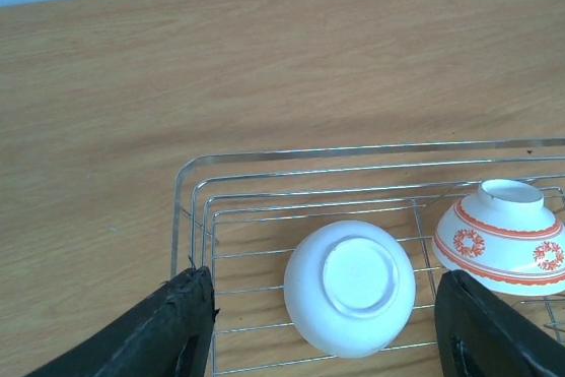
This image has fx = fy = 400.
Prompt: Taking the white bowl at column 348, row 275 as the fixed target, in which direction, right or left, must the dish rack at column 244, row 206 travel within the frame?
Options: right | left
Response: right

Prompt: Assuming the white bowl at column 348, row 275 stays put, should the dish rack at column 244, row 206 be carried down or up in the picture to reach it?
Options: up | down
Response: down

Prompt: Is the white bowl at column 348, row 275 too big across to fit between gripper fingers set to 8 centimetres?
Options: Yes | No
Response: Yes

